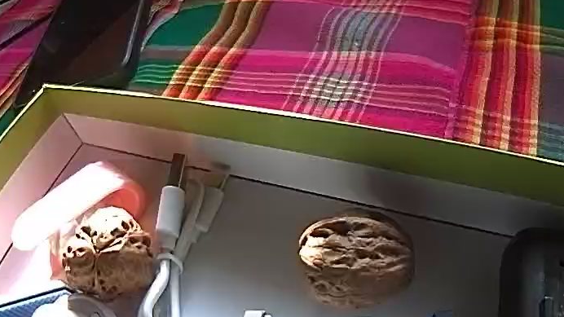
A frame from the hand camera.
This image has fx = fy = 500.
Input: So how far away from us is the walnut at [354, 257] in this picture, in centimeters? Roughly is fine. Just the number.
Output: 12
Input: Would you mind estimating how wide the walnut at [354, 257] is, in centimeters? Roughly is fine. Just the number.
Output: 3
